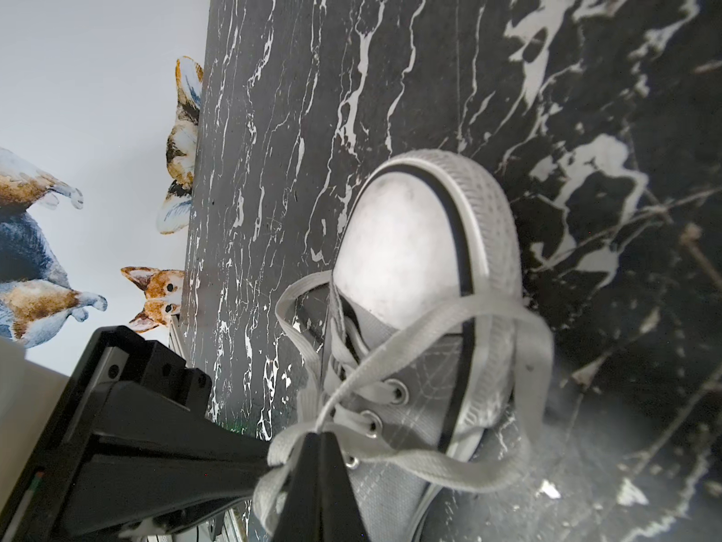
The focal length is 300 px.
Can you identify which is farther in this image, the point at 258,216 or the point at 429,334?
the point at 258,216

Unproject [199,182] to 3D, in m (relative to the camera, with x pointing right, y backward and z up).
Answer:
(-0.262, -0.461, 0.134)

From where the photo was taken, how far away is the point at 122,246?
52.0cm

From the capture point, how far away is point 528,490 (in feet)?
0.39

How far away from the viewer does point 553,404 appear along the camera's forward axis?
0.11m

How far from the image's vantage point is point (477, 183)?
10.3 centimetres

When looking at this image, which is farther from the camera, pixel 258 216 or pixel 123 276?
pixel 123 276

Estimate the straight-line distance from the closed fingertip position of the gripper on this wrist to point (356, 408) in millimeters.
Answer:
20

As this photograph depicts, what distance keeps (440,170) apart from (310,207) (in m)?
0.14

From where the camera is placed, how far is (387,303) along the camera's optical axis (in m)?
0.11

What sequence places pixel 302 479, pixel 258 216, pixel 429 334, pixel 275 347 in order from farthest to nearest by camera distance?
pixel 258 216, pixel 275 347, pixel 429 334, pixel 302 479

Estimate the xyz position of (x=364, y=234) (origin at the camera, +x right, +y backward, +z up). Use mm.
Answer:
(0, -122, 13)

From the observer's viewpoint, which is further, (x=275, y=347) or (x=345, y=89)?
(x=275, y=347)

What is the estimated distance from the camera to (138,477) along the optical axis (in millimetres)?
99

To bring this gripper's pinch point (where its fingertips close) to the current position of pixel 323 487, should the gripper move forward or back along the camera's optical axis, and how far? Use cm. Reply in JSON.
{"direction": "back", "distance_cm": 2.4}

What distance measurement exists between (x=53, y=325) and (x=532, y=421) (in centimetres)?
73.2

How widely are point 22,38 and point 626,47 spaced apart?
648 mm

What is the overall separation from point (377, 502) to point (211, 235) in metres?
0.42

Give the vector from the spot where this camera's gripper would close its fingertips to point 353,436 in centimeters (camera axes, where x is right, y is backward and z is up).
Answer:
(0.4, -1.4, -0.3)

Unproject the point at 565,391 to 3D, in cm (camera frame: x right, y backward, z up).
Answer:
(6.8, -11.2, -3.8)

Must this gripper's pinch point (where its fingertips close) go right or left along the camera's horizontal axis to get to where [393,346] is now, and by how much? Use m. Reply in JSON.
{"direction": "right", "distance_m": 0.017}

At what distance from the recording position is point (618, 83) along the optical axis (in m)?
0.10

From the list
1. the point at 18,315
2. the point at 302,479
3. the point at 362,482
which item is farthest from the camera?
the point at 18,315

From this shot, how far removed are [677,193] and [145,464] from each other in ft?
0.61

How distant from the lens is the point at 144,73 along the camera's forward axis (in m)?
0.46

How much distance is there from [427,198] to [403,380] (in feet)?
0.19

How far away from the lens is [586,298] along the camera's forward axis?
10.9 cm
